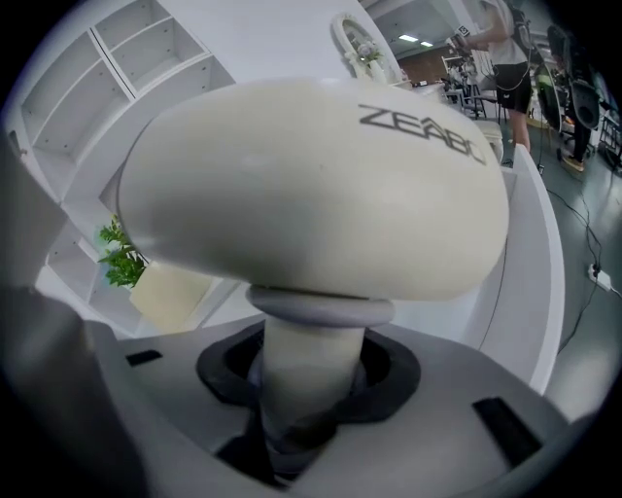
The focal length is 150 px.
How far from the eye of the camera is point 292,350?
60 mm
